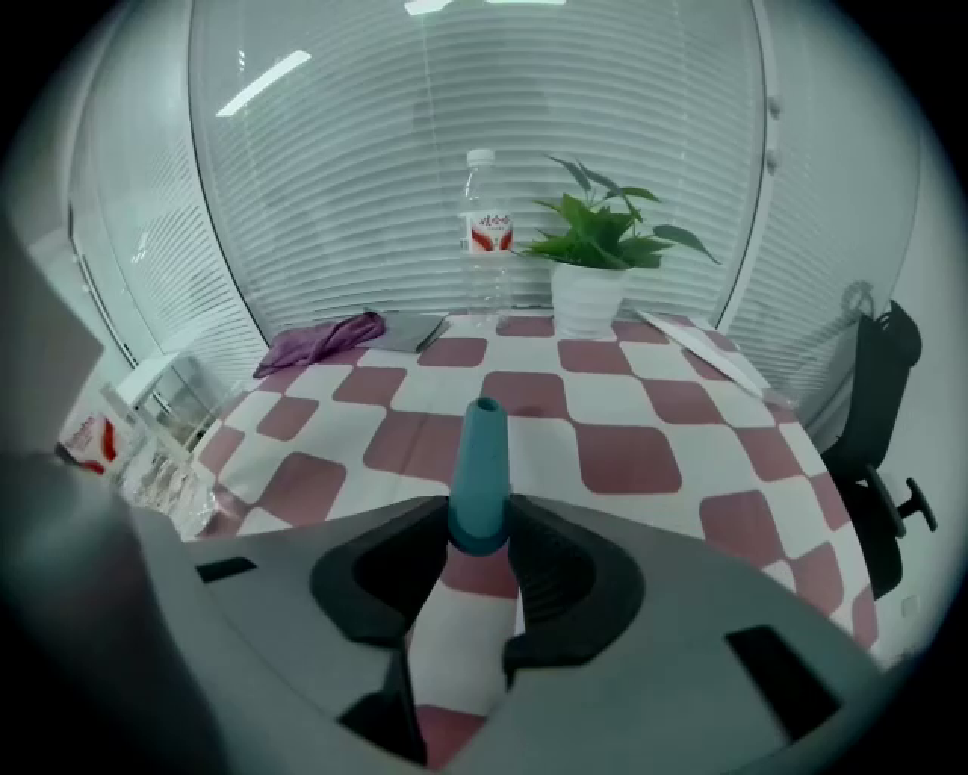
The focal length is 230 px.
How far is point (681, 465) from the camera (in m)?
0.146
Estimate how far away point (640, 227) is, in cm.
27.9
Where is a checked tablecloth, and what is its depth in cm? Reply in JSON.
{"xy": [636, 454], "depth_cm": 16.1}
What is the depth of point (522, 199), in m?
0.287
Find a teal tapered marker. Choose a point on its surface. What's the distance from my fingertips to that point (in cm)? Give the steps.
Where the fingertips would meet: at (467, 491), depth ~ 10.7 cm
Teal tapered marker: at (483, 454), depth ~ 11.7 cm
Forward = object depth - fingertip depth = 11.7 - 10.7 = 1.0 cm
Right of the fingertips ~ 0.8 cm
Down from the fingertips ~ -1.6 cm
Distance = sqrt(forward**2 + right**2 + down**2) = sqrt(1.0**2 + 0.8**2 + (-1.6)**2) = 2.0 cm
